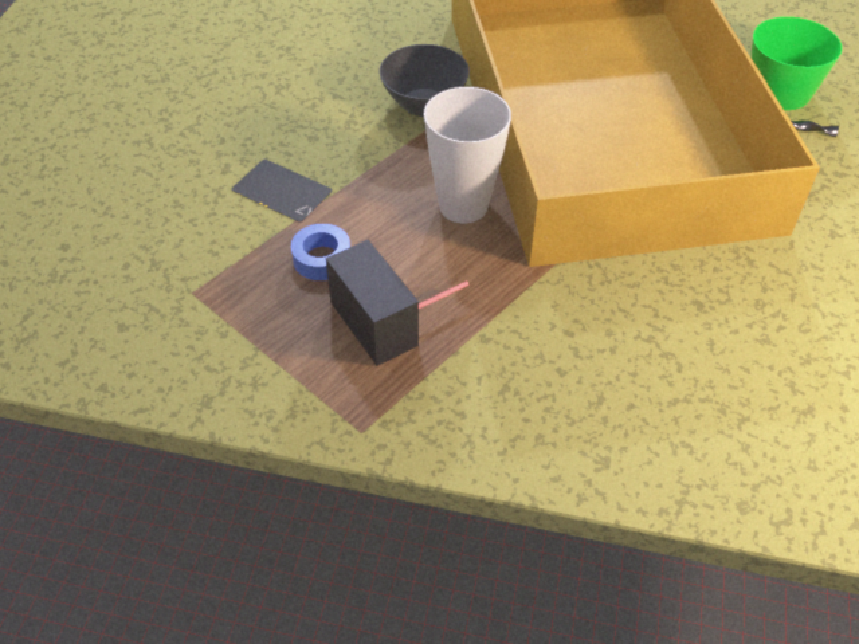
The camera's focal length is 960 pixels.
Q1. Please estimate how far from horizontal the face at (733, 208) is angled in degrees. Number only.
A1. 90

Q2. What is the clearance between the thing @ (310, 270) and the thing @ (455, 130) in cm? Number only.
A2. 9.5

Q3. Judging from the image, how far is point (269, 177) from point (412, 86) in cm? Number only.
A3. 19.8

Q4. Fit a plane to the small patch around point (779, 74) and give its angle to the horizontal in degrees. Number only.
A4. 80

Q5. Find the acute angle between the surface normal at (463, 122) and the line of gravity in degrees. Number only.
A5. 83

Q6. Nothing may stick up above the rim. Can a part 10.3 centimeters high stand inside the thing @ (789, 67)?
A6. no

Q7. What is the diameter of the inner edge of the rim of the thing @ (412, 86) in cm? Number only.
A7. 9.0

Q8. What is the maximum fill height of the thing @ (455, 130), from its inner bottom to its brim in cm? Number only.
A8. 10.8

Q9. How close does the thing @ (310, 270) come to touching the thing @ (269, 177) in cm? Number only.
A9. 2.7

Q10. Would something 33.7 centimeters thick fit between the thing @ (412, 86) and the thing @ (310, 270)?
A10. no

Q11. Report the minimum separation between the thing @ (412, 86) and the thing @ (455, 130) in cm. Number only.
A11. 8.3

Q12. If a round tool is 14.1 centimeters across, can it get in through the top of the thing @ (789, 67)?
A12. no

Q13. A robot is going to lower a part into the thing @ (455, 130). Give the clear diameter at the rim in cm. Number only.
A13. 7.3

